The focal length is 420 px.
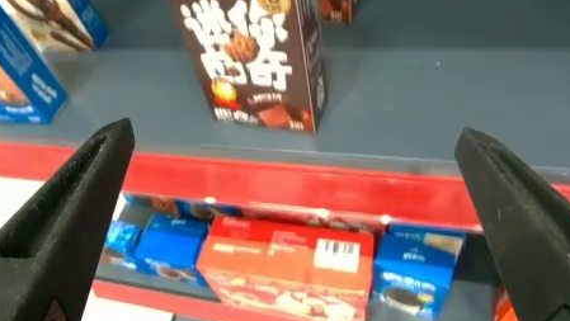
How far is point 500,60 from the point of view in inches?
13.86

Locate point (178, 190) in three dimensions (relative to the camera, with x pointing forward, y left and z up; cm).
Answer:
(35.7, 9.3, -2.7)

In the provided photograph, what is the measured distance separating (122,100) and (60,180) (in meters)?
0.33

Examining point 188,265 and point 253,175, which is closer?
point 253,175

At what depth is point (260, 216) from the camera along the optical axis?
2.005ft

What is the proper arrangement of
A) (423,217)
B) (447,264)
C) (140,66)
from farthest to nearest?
(447,264) → (140,66) → (423,217)

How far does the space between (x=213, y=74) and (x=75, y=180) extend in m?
0.23

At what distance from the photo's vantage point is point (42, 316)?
7.3 cm

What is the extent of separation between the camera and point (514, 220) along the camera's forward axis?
0.322 ft

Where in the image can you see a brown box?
(241, 36)

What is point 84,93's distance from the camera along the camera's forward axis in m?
0.41

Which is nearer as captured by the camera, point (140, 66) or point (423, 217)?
point (423, 217)

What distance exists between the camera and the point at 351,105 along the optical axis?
34.5 cm

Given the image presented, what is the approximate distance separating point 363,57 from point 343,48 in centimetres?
2.4

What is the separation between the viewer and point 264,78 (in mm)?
297

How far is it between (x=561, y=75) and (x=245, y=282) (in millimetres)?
436

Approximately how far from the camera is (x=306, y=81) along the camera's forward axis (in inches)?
11.43

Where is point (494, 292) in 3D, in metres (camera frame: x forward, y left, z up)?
(0.643, -0.317, -0.201)
